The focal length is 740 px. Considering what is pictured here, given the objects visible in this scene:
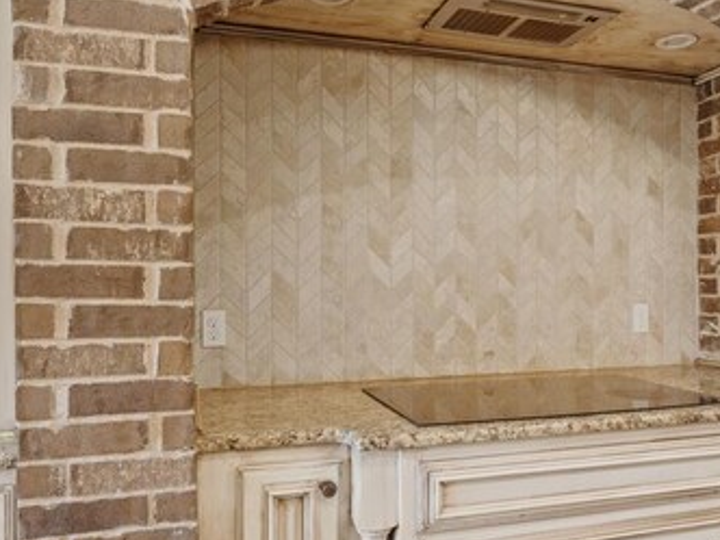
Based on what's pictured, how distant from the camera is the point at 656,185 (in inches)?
112

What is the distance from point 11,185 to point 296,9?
3.64 feet

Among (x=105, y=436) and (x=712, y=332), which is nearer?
(x=105, y=436)

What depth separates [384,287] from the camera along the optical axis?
99.1 inches

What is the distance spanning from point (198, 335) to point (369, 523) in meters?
0.91

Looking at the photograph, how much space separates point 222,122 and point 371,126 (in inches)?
19.7

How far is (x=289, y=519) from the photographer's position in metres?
1.70

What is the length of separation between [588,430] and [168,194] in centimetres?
115

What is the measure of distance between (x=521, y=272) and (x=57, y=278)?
167 cm

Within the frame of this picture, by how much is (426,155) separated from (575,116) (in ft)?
2.09

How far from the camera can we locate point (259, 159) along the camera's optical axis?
7.91ft

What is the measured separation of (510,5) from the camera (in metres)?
2.21

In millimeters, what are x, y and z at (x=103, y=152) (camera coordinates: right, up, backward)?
(-518, 235, -1529)

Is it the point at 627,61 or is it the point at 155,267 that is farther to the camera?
the point at 627,61

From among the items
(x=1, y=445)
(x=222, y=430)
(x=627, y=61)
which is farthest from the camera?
(x=627, y=61)

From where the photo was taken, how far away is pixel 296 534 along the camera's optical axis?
1701 mm

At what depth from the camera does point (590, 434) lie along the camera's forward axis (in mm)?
1820

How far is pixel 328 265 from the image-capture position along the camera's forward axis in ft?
8.08

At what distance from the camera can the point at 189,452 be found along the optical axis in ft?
5.12

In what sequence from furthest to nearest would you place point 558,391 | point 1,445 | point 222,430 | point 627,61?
point 627,61, point 558,391, point 222,430, point 1,445

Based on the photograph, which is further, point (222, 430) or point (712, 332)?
point (712, 332)

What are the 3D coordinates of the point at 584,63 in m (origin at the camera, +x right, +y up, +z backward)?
(0.84, 0.77, -2.75)

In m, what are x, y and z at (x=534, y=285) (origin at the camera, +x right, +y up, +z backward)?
(0.65, -0.06, -2.68)
